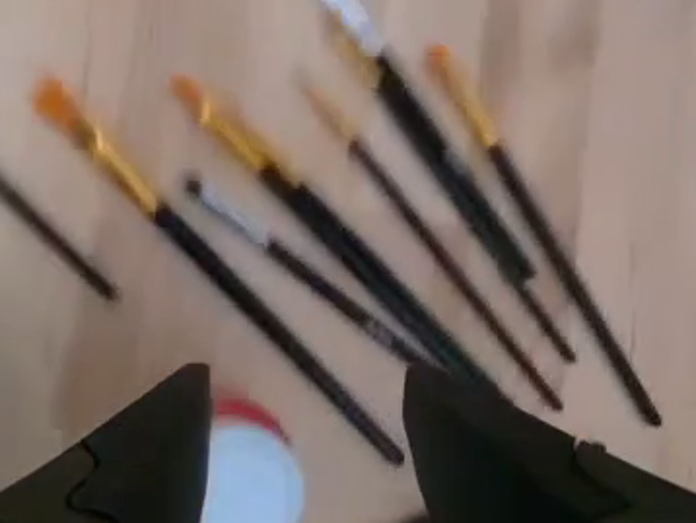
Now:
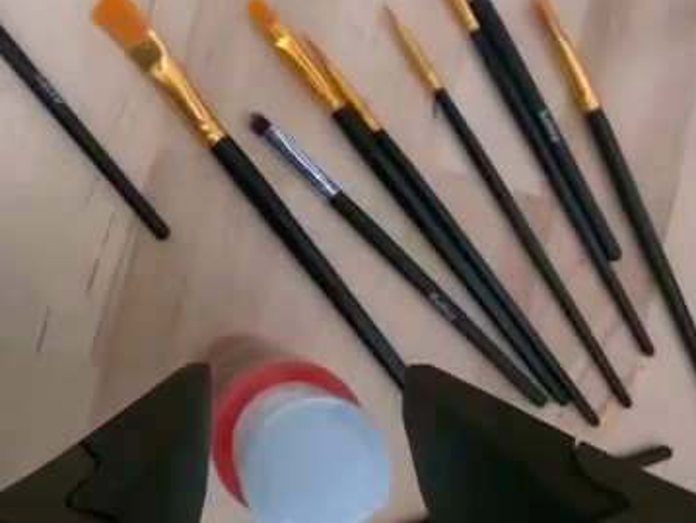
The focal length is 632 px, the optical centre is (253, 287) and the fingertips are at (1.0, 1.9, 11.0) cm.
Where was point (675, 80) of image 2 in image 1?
[566, 108]
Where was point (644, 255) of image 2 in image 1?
[557, 270]
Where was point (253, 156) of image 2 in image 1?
[189, 217]
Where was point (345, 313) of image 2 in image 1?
[286, 348]
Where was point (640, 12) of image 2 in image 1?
[528, 51]
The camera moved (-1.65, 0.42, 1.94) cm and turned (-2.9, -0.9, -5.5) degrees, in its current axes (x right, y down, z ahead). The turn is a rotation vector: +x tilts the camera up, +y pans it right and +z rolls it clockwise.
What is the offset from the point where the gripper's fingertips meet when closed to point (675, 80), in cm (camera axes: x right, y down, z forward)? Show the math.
In image 1: (566, 108)
Lens distortion: small
With the camera's turn undone = (566, 108) rotated by (2.9, 0.9, 5.5) degrees = (601, 104)
Disparity in x = 601 - 675 = -74 px
Pixels from centre = 601 - 253 = 348 px
Depth = (focal length × move right - pixels from centre × move ahead) / disparity = (632 × (-1.65) - 348 × 1.94) / (-74) = (-1042.8 - 675.12) / (-74) = -1717.92 / (-74) = 23.2 cm
Right of the camera ≈ 15.7 cm
Down from the camera ≈ -7.7 cm
From the fingertips = (right, down, depth) - fingertips = (15.7, -7.7, 23.2) - (1.0, 1.9, 11.0) = (14.7, -9.6, 12.2) cm
Between the fingers? no
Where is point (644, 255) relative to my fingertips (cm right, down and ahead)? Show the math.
In image 1: (557, 270)
Lens distortion: small
With the camera's turn undone = (557, 270) rotated by (2.9, 0.9, 5.5) degrees = (572, 268)
Disparity in x = 572 - 644 = -72 px
Pixels from centre = 572 - 253 = 319 px
Depth = (focal length × move right - pixels from centre × move ahead) / disparity = (632 × (-1.65) - 319 × 1.94) / (-72) = (-1042.8 - 618.86) / (-72) = -1661.66 / (-72) = 23.1 cm
Right of the camera = (x - centre x) × depth / focal length = (644 - 253) × 23.1 / 632 = 14.3 cm
Down from the camera = (y - centre y) × depth / focal length = (255 - 287) × 23.1 / 632 = -1.2 cm
From the fingertips = (right, down, depth) - fingertips = (14.3, -1.2, 23.1) - (1.0, 1.9, 11.0) = (13.3, -3.1, 12.1) cm
Between the fingers? no
